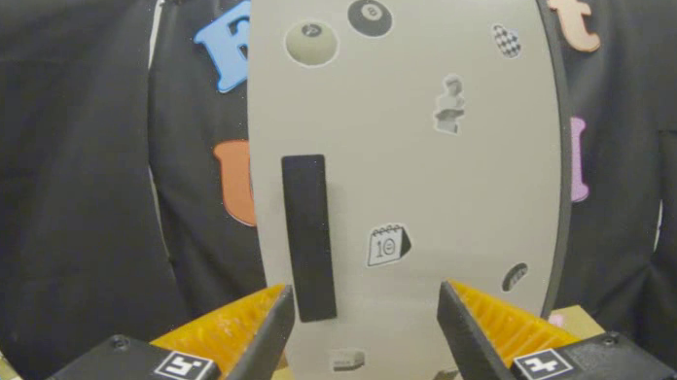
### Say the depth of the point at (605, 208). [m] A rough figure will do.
0.77 meters, roughly.

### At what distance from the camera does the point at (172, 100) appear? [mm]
The depth is 981 millimeters.

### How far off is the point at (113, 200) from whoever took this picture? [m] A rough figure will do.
0.86 meters, roughly.

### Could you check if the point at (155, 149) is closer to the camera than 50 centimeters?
no

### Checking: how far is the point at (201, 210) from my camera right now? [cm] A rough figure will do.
Approximately 101 centimeters.

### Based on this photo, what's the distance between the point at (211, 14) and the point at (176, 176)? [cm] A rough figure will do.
~70 centimeters

